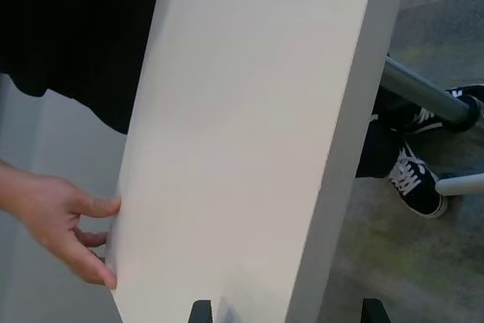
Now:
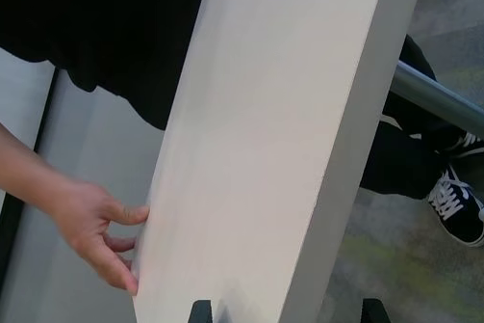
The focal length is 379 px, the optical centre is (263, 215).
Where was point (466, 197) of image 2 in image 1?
[422, 172]
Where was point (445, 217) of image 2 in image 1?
[404, 192]
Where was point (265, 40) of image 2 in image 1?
[241, 31]
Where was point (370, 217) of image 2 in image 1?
hidden
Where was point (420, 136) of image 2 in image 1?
[376, 116]
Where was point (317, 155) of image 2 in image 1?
[311, 147]
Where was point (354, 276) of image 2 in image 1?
hidden
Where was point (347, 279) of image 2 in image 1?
hidden
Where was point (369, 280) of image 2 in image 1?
[336, 255]
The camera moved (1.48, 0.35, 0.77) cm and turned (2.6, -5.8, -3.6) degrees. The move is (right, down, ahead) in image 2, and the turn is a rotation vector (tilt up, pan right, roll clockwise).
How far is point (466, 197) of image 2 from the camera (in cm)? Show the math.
Same point in image 1: (422, 172)
Lens distortion: small
Without the rotation = (422, 172) rotated by (-2.6, 5.8, 3.6) degrees = (471, 199)
Disparity in x = 471 - 466 = 5 px, too small to triangulate
Estimated depth ~ 89.8 cm
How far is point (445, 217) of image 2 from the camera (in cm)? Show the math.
Same point in image 1: (404, 192)
Lens distortion: small
Without the rotation = (404, 192) rotated by (-2.6, 5.8, 3.6) degrees = (450, 219)
Disparity in x = 450 - 445 = 5 px, too small to triangulate
Estimated depth ~ 92.3 cm
